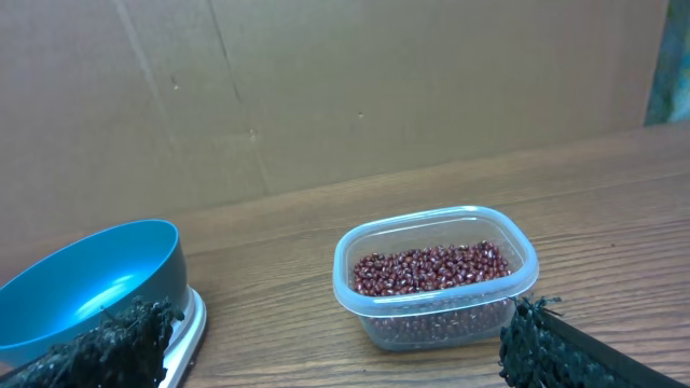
Question: sideways move needed to align with the bright blue bowl @ (121, 264)?
A) right: 25.1 centimeters
B) left: 25.1 centimeters
Answer: B

Question: find the forward offset of the bright blue bowl @ (121, 264) from the fingertips along the gripper's axis
A) 25.0 centimeters
B) 37.0 centimeters
Answer: A

